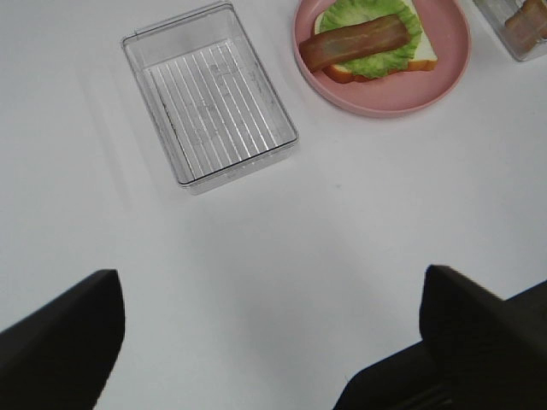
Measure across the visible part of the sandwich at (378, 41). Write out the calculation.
Actual size ~ 14.7 cm
Edges: (304, 41), (429, 41)
Apparent size = 429 - 304 = 125 px
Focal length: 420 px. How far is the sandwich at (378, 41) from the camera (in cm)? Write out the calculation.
Distance = focal length * actual size / apparent size = 420 * 14.7 / 125 = 49.4 cm
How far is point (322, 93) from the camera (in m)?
0.485
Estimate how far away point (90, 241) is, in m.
0.445
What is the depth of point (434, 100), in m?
0.470
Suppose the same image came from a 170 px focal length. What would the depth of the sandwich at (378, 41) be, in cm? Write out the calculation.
Distance = focal length * actual size / apparent size = 170 * 14.7 / 125 = 20.0 cm
